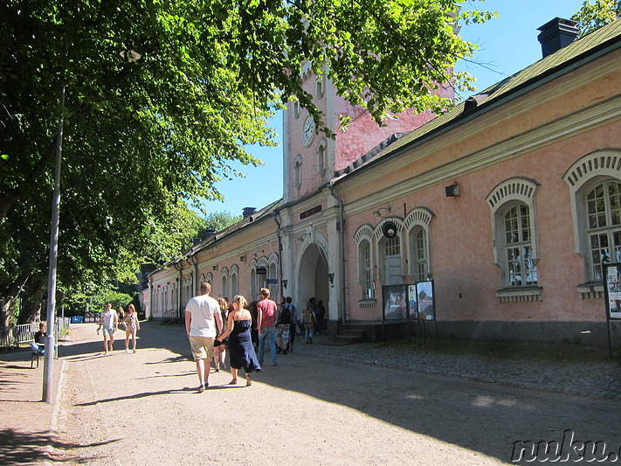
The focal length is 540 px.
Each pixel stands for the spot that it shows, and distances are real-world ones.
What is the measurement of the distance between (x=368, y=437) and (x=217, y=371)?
253 inches

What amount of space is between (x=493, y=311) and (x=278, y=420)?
822 centimetres

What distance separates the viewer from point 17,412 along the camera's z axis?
25.4ft

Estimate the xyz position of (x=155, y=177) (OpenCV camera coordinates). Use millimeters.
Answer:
(-3451, -1228, 12147)

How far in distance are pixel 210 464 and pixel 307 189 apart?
19764mm

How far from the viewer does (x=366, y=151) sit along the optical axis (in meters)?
22.1

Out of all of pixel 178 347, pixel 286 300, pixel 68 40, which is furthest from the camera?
pixel 178 347

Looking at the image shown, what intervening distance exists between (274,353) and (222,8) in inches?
310

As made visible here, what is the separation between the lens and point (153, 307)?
65081mm

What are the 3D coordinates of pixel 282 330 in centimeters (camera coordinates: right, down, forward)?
(-76, 267, 1480)

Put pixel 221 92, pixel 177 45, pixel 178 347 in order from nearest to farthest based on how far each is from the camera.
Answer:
pixel 177 45 → pixel 221 92 → pixel 178 347

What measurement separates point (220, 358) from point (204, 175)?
5284 mm

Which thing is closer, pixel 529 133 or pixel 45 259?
pixel 529 133

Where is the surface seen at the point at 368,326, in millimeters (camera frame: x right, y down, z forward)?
(1815, 2940, 16987)

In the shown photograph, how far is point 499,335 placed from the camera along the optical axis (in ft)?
42.2

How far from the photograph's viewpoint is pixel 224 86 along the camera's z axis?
37.9 feet

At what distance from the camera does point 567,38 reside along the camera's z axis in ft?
53.0

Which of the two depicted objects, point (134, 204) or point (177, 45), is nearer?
point (177, 45)

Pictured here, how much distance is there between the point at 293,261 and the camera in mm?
24985

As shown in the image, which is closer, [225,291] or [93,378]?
[93,378]

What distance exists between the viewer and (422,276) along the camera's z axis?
53.6 ft

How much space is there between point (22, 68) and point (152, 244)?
11.2 metres

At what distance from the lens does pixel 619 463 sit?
4.47 meters
